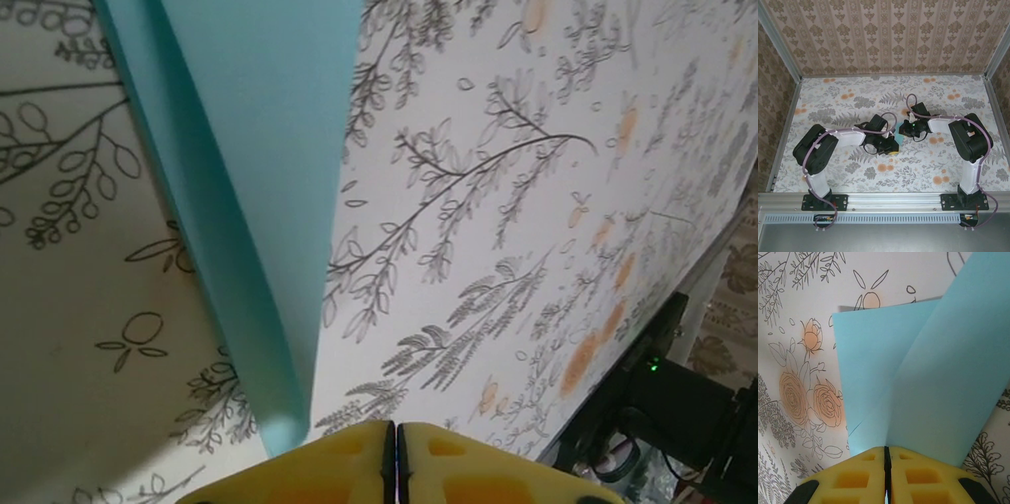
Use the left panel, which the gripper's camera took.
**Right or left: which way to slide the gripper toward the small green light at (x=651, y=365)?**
Right.

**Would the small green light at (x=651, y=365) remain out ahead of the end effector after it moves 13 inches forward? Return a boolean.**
False

